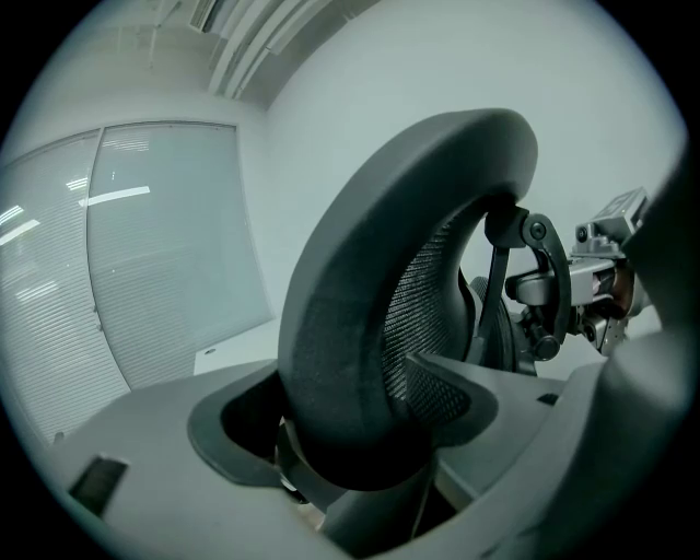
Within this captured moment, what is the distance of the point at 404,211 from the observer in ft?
0.207

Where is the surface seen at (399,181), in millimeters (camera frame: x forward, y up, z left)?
(60, 41, -21)

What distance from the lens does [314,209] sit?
922 mm

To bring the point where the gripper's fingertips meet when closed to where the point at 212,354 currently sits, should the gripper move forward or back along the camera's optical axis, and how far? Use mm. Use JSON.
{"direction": "forward", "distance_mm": 551}

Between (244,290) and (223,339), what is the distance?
1.121 feet

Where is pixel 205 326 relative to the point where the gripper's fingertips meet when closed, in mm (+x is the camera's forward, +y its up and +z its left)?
(671, -227, 865)

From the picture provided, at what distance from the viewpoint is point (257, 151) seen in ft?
3.329

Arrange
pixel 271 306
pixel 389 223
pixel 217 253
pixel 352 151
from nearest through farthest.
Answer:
pixel 389 223
pixel 352 151
pixel 217 253
pixel 271 306

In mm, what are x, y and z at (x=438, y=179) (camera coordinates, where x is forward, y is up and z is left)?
(60, 44, -39)

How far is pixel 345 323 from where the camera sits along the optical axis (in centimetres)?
7.0

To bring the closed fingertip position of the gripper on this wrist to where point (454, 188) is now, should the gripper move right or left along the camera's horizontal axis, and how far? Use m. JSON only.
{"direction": "right", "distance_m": 0.040}

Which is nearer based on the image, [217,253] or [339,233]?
[339,233]

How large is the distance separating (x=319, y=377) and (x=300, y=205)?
3.606 ft

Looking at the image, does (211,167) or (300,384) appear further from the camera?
(211,167)

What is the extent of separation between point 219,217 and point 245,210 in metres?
0.187

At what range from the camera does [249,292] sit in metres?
1.003

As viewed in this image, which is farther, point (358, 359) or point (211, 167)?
point (211, 167)

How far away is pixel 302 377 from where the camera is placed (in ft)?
0.240

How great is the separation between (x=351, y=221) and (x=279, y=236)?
125.7cm

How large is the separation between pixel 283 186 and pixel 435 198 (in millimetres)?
1270

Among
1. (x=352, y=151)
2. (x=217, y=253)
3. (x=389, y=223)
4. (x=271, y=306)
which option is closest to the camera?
(x=389, y=223)

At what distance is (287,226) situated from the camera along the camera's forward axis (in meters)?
1.114

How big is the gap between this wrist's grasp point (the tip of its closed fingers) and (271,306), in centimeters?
114.5

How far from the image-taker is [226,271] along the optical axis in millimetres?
900

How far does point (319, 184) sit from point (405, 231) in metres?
0.964

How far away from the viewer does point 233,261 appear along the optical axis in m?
0.933

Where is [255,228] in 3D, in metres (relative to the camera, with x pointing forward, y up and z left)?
(1.038, 0.362, 0.654)
